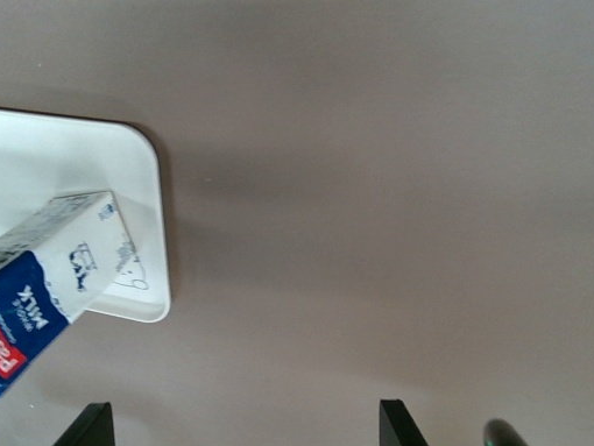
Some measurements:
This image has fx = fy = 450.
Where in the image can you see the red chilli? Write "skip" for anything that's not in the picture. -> skip
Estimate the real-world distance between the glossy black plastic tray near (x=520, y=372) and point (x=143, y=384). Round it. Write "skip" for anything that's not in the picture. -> skip
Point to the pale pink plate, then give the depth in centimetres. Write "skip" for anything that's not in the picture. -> skip
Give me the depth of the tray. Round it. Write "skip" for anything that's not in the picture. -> roughly 43 cm
